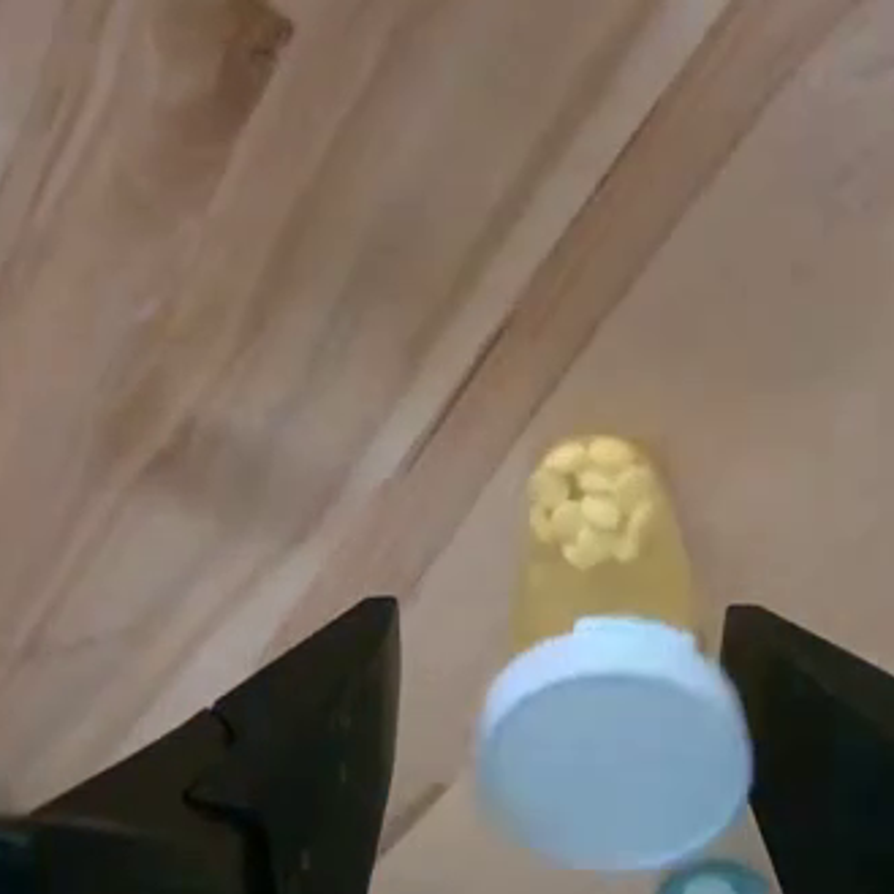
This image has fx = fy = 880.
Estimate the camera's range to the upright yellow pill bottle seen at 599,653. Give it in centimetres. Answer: about 8.3 cm
